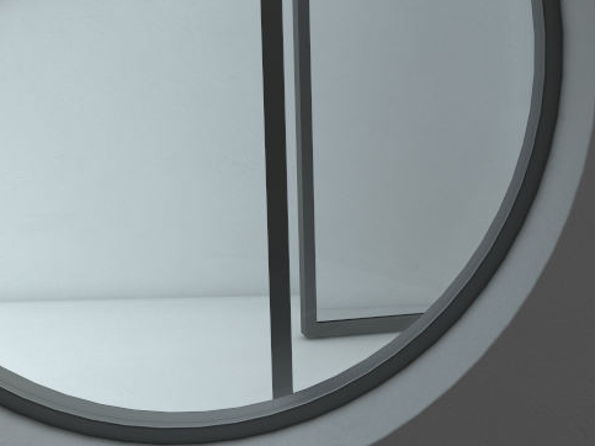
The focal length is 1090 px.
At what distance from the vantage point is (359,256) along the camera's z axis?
48.8 metres

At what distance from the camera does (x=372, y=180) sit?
4879 centimetres

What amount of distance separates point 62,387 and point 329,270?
29034 millimetres

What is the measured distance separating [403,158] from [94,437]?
46937 mm

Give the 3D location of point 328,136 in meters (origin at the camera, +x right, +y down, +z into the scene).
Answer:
(1.38, -3.87, 48.80)

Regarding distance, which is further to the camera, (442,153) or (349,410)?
(442,153)

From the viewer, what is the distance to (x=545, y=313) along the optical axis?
5.93ft

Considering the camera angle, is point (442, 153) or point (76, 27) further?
point (442, 153)

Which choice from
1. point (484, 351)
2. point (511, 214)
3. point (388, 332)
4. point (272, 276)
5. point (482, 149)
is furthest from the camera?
point (482, 149)

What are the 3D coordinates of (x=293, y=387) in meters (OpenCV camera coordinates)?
(-0.12, 5.67, 37.54)

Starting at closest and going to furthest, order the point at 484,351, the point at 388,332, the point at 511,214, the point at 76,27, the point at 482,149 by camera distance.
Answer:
1. the point at 484,351
2. the point at 511,214
3. the point at 76,27
4. the point at 388,332
5. the point at 482,149

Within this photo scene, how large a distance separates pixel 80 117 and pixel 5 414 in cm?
2035

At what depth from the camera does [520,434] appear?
1.84m

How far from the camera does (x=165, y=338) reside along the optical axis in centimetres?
2132

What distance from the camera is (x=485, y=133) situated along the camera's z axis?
48.2 m

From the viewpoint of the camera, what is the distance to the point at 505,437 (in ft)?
6.03

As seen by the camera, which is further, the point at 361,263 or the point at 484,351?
the point at 361,263

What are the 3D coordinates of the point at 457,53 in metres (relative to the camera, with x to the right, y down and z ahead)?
(7.06, -7.45, 48.04)

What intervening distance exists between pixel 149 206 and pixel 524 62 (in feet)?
96.3

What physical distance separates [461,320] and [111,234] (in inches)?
804

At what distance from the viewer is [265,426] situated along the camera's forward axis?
2112 millimetres

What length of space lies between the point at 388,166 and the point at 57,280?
2850cm

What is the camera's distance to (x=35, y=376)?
805 inches
